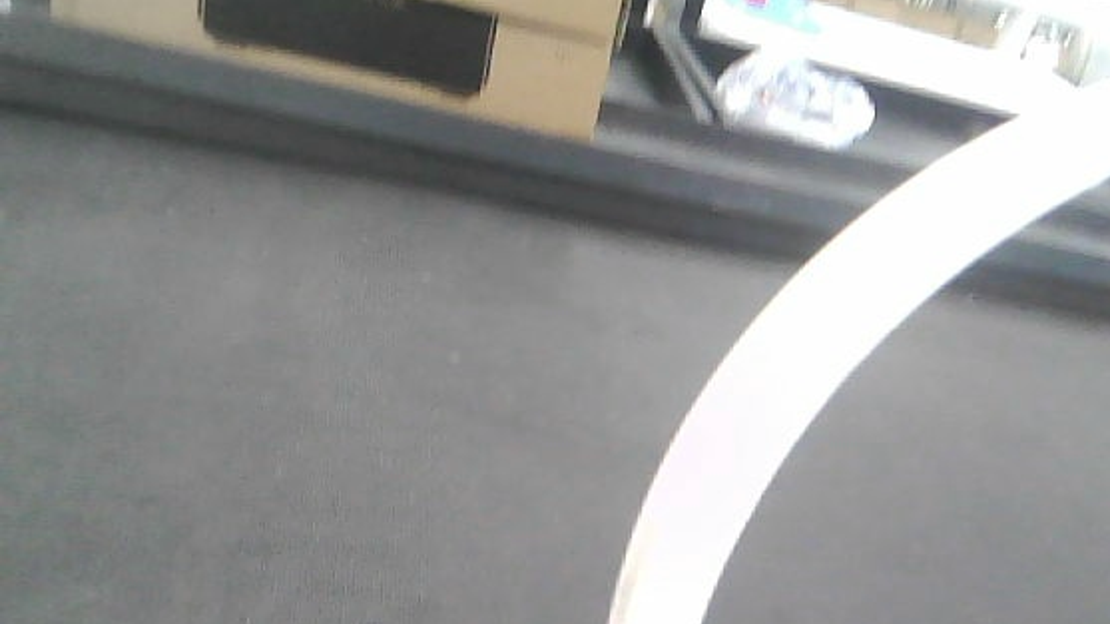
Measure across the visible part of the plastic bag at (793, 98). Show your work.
Actual size ≈ 26.4 cm
Edge pixels: (720, 80), (874, 118)
Size in the image = √((874 - 720)² + (118 - 80)²) = 159 px
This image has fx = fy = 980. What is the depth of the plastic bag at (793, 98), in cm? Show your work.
Depth = focal length × actual size / size in the image = 980 × 26.4 / 159 = 162.7 cm
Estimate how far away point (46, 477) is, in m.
0.513
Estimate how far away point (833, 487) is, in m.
0.708
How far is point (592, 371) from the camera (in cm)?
74.3
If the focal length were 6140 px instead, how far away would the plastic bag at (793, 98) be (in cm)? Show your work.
Depth = focal length × actual size / size in the image = 6140 × 26.4 / 159 = 1019.5 cm
